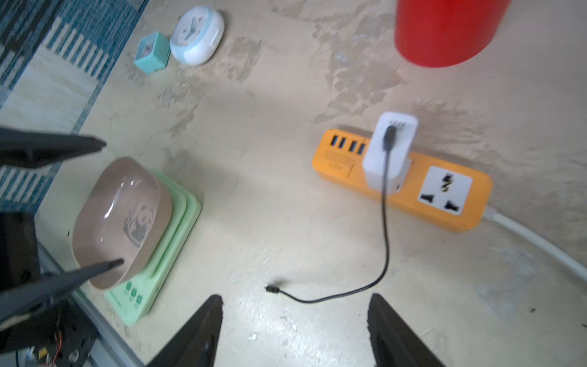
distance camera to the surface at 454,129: 23.4cm
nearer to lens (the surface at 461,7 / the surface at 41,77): The surface at 461,7
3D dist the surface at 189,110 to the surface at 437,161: 39.3cm
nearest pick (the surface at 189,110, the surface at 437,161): The surface at 437,161
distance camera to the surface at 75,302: 37.5cm
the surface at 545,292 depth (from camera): 17.7cm
